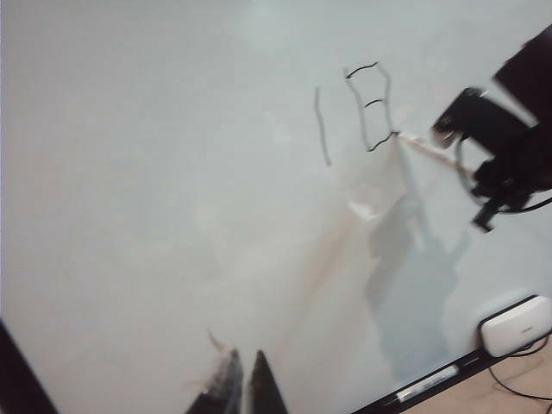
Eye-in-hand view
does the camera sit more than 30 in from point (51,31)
Nope.
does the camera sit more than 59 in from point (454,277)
Nope.
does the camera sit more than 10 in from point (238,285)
Yep.
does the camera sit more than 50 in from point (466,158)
Nope.
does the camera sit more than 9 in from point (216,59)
Yep.
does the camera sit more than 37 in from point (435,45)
Nope.
